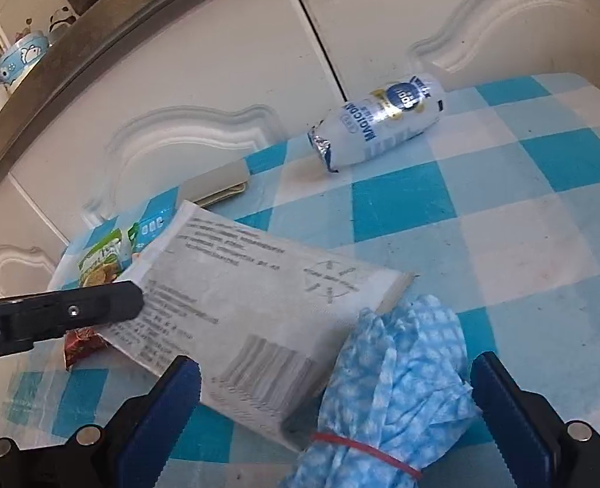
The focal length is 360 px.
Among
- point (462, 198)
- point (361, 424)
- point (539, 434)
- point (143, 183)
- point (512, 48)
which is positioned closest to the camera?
point (539, 434)

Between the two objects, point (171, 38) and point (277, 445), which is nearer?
point (277, 445)

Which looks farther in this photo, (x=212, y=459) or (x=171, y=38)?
(x=171, y=38)

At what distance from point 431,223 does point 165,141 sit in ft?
0.911

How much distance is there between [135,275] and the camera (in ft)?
0.641

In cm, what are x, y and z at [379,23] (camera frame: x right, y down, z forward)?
(6.1, -18.5, 25.3)

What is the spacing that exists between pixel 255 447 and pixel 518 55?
1.178 ft

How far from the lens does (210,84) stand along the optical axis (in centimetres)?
29.8

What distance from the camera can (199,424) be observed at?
15.0 centimetres

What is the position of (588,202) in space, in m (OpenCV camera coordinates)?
(0.144, -0.023, 0.137)

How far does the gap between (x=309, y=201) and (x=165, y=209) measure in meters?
0.171

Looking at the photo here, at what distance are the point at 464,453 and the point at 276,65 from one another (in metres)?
0.304

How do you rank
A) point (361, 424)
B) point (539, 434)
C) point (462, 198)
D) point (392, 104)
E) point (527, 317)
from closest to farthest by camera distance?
1. point (539, 434)
2. point (361, 424)
3. point (527, 317)
4. point (462, 198)
5. point (392, 104)

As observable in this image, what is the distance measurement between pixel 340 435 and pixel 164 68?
0.321m

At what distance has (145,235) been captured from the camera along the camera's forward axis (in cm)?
27.3

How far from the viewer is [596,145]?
15.8cm

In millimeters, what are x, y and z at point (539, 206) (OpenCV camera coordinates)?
(119, -20, 151)

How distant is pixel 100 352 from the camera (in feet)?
0.736

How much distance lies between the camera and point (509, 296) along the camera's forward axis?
12.9 cm

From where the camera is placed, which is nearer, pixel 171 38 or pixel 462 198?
pixel 462 198

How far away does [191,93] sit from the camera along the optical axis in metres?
0.303

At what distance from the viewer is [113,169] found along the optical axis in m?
0.359

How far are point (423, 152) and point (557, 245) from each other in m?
0.114
